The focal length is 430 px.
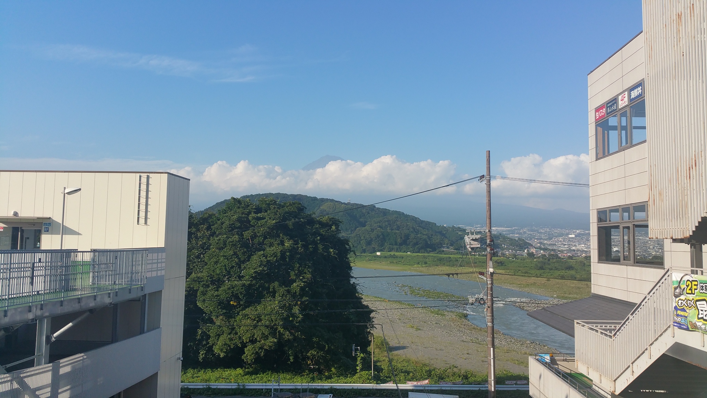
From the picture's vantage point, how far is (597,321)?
1002 centimetres

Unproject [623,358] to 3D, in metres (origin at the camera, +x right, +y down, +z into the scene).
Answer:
(5.21, 3.07, 8.35)

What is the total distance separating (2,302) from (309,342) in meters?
18.3

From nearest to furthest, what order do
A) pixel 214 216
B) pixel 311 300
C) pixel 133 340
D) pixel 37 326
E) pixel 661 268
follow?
pixel 37 326, pixel 661 268, pixel 133 340, pixel 311 300, pixel 214 216

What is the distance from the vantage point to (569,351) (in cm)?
3073

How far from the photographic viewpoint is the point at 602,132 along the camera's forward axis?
40.1 feet

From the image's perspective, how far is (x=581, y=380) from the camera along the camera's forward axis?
1081cm

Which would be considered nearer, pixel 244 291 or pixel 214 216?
pixel 244 291

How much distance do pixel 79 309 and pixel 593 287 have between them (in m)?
13.0

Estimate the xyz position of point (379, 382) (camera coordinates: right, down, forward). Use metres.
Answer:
(1.37, 9.54, 22.50)

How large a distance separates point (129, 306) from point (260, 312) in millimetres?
10950

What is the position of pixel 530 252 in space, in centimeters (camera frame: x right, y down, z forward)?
(3179, 958, 7788)

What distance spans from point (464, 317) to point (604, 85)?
4214cm

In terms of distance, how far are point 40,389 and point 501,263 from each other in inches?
2876

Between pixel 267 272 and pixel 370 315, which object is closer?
pixel 267 272

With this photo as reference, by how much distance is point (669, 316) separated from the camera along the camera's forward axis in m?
7.04

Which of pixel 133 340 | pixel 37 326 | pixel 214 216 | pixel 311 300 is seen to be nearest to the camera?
pixel 37 326

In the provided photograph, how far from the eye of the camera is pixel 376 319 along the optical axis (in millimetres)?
45625

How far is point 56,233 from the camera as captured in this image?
12742mm

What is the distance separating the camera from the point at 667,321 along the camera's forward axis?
7.09m

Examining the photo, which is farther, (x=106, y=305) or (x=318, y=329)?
(x=318, y=329)

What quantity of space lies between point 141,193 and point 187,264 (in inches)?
593

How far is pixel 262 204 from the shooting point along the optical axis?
3022 cm
